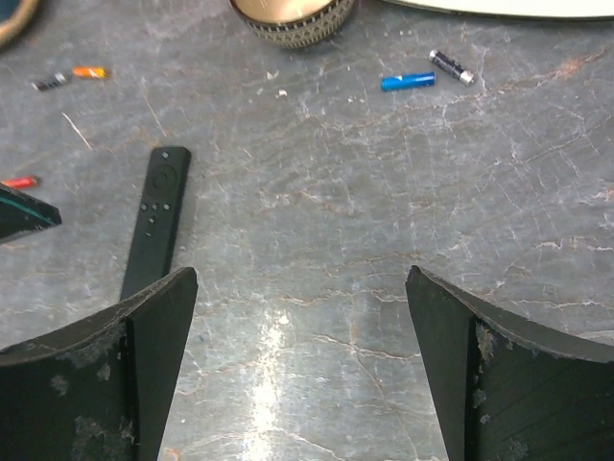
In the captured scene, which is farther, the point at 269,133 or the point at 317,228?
the point at 269,133

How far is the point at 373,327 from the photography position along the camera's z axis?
0.886ft

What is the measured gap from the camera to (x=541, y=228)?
25.9 cm

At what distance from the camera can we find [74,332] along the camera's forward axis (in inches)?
3.40

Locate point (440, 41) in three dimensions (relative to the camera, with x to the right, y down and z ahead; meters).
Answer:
(0.116, -0.162, 0.318)

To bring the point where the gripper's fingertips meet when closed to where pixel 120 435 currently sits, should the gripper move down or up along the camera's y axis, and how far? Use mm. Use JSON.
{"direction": "down", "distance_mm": 31}

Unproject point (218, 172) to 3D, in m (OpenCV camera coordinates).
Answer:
(-0.079, -0.053, 0.339)

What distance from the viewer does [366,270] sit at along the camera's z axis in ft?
0.925

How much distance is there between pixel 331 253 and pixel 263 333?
0.267ft

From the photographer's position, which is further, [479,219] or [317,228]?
[317,228]

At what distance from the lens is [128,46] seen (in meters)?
0.413

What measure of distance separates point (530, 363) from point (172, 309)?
10.3 cm

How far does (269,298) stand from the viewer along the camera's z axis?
29.5 cm

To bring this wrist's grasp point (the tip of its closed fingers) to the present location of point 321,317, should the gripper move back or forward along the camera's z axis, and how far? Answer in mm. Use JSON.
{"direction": "forward", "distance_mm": 132}

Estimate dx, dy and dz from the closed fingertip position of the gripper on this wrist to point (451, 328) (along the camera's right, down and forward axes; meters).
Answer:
(0.044, 0.010, -0.042)

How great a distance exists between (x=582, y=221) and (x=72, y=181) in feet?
1.473

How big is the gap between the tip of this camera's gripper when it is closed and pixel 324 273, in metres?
0.142

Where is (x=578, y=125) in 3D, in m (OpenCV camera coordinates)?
(0.200, -0.077, 0.271)

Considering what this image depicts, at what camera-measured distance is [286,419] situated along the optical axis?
0.880 ft

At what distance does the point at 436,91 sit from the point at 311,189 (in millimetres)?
131

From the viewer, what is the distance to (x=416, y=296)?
0.139 metres

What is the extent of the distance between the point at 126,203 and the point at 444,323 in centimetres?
32.8

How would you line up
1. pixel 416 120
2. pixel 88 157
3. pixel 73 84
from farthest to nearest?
pixel 73 84, pixel 88 157, pixel 416 120

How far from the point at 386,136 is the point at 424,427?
0.216 m

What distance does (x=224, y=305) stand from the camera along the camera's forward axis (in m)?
0.303

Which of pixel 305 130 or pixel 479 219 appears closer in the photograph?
pixel 479 219

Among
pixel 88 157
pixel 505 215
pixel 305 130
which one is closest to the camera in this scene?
pixel 505 215
